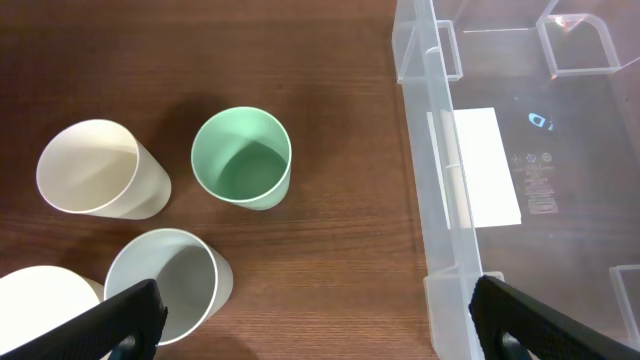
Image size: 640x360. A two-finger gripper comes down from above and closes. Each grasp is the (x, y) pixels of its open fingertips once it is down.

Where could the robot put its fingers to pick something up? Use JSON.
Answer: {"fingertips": [[80, 223], [141, 131]]}

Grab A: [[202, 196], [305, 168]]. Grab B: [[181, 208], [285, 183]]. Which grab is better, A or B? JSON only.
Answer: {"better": "A", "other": "finger_hits_object"}

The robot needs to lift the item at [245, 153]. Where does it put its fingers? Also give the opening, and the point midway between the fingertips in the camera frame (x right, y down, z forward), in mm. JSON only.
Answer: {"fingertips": [[224, 209], [299, 159]], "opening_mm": 90, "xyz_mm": [-59, 3, 329]}

